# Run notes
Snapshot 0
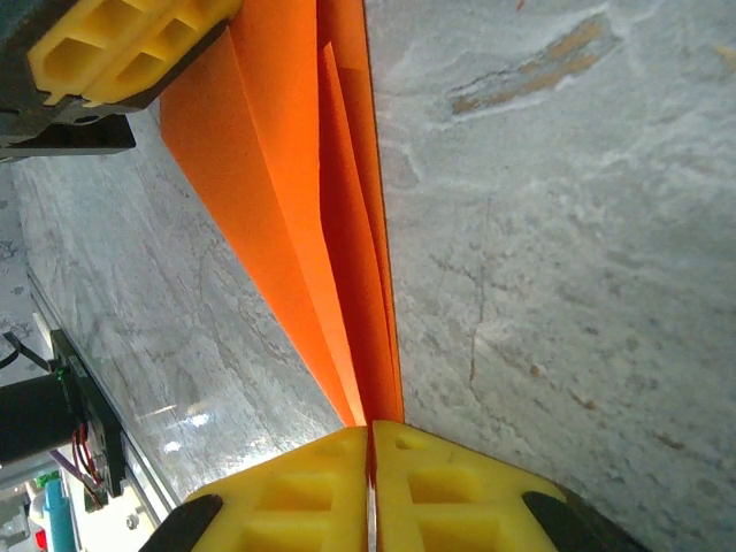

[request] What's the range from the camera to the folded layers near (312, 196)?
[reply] 100 millimetres
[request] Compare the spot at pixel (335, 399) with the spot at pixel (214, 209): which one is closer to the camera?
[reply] the spot at pixel (335, 399)
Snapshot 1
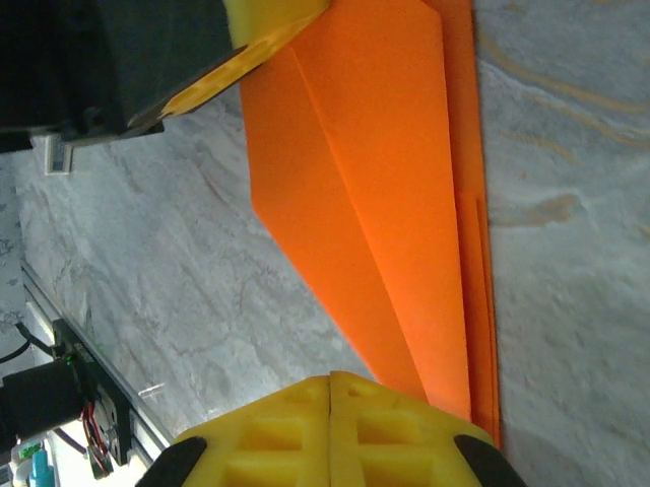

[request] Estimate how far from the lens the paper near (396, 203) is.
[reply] 116 millimetres
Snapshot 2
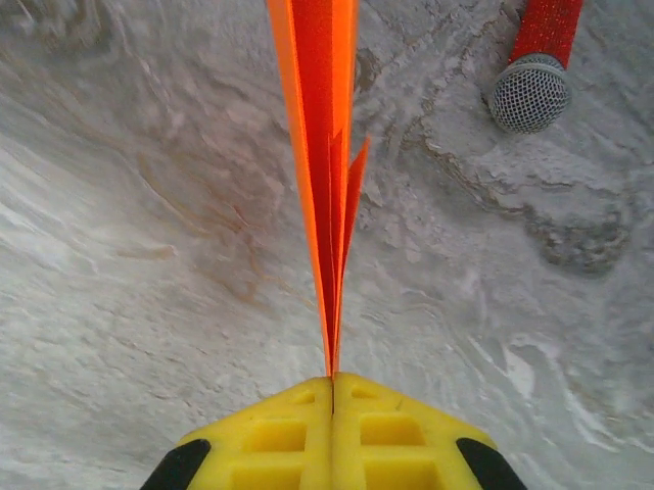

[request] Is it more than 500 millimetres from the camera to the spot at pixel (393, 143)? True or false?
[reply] false
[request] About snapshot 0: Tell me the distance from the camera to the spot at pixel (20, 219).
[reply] 558 millimetres
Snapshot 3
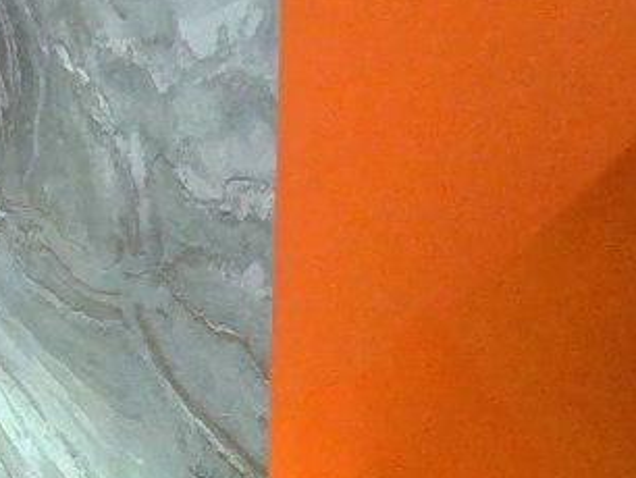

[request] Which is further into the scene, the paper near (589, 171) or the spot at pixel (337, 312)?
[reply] the spot at pixel (337, 312)
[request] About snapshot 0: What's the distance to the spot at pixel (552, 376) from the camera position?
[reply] 66 millimetres
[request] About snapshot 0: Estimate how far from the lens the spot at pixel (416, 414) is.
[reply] 89 millimetres
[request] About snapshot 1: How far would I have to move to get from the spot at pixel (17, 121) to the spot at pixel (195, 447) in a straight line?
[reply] 94 millimetres
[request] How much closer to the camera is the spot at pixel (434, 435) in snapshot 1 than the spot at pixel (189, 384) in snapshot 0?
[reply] 124 millimetres
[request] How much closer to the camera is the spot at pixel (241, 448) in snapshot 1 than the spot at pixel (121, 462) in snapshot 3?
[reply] 97 millimetres
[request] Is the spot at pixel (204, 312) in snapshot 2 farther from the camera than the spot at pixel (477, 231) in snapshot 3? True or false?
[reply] true
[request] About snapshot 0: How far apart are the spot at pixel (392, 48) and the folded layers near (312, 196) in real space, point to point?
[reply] 35 millimetres
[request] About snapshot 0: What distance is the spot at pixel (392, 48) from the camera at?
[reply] 77 millimetres
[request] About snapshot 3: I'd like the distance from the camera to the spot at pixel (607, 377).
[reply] 64 millimetres
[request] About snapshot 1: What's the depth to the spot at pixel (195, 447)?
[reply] 61 millimetres
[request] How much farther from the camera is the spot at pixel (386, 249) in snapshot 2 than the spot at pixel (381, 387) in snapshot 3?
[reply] 153 millimetres
